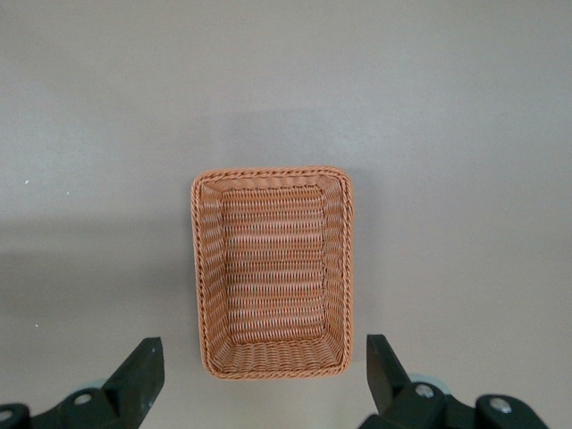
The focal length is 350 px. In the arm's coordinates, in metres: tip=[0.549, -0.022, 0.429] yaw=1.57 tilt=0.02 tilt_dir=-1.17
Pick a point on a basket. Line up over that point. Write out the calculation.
Basket: at (273, 227)
Spot straight below the gripper: (284, 220)
Gap right in the image ≈ -0.018 m
Gap up in the image ≈ -0.011 m
Image right, in the arm's axes = (cos(yaw), sin(yaw)) = (cos(1.57), sin(1.57)) = (0.001, 1.000)
Image up, in the arm's axes = (-sin(yaw), cos(yaw)) = (-1.000, 0.001)
Move = gap right × image right + gap up × image up = -0.018 × (0.001, 1.000) + (-0.011) × (-1.000, 0.001) = (0.011, -0.018) m
New position = tip + move = (0.549, -0.022) + (0.011, -0.018) = (0.560, -0.040) m
Length of the move = √(0.011² + (-0.018)²) = 0.021 m
Already lined up (within 0.02 m)? 0.021 ≥ 0.02, so no
